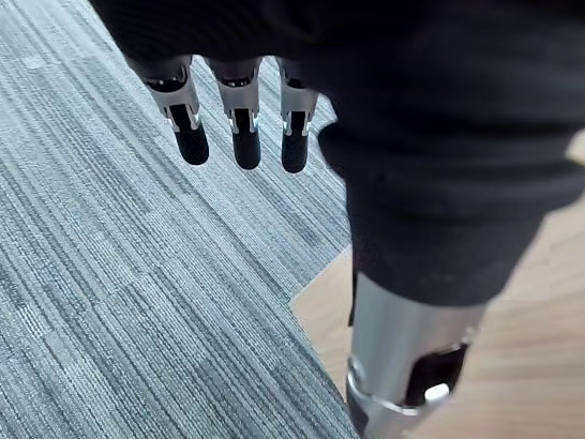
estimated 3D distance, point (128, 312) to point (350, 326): 30.7 centimetres
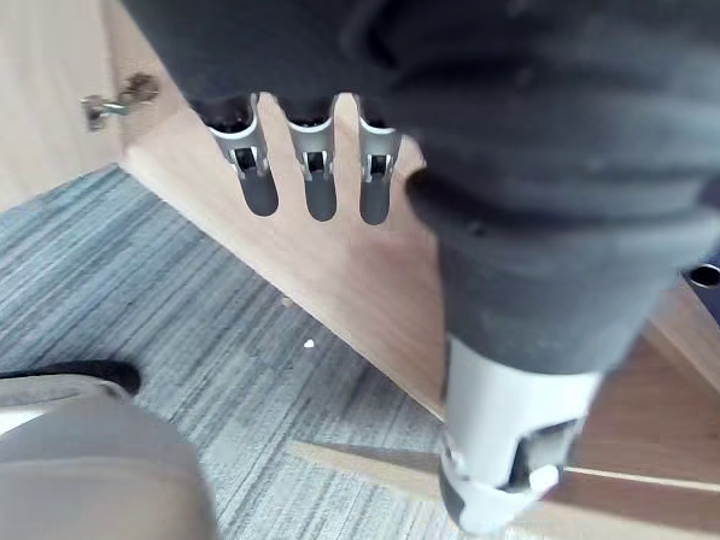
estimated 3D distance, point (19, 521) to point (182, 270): 47.3 centimetres
